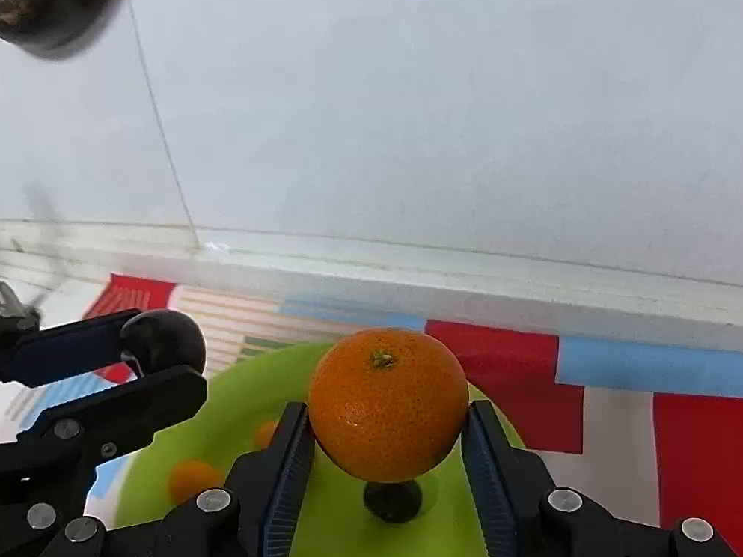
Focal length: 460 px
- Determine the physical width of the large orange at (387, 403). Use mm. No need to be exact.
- 38 millimetres
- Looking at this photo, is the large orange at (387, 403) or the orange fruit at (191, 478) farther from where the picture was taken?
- The orange fruit, I'd say.
